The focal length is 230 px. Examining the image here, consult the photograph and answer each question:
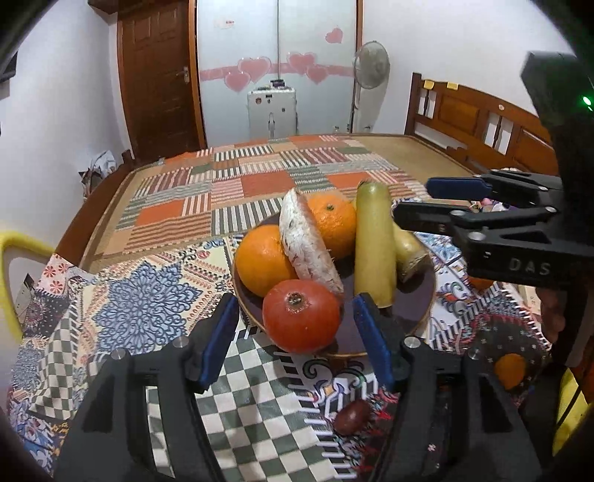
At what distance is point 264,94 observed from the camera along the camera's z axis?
1396mm

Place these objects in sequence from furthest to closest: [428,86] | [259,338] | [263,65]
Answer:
1. [263,65]
2. [428,86]
3. [259,338]

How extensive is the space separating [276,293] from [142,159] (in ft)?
9.380

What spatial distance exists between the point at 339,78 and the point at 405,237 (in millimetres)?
2189

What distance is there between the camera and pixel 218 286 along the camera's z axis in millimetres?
217

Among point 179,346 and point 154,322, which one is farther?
point 154,322

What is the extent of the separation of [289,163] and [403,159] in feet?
1.920

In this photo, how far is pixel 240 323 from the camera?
18.5 cm

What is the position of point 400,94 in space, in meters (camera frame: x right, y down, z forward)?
(0.815, -1.150, 1.412)

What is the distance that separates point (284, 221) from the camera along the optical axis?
0.166 meters

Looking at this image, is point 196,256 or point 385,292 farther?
point 196,256

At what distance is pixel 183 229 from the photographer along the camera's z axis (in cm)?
58.6

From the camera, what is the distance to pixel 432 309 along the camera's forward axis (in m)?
0.187

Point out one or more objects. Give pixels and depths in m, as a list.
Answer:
- patterned cloth [141, 312]: 0.186 m
- brown date-like fruit [351, 412]: 0.112 m
- dark round plate [416, 297]: 0.179 m
- red persimmon [301, 315]: 0.120 m
- peeled pomelo wedge [308, 245]: 0.155 m

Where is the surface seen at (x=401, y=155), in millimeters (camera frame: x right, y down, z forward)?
(548, -441, 1067)

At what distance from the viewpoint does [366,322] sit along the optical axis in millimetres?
94

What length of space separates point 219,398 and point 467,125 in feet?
5.133

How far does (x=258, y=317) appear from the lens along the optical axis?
0.165m
